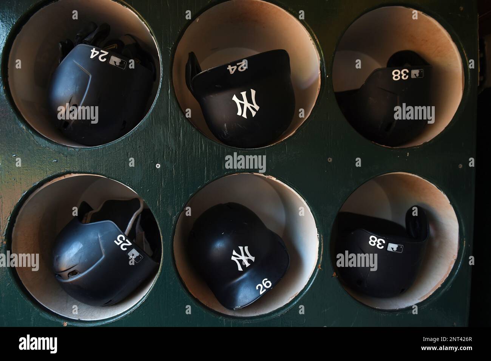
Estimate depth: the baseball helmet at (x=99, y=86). 641 mm
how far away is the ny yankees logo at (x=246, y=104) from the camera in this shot 639 mm
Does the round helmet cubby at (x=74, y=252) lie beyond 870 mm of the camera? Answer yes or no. no
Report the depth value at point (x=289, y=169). 693 mm
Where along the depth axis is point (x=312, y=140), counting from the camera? 696 mm
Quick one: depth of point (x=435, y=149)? 712 mm
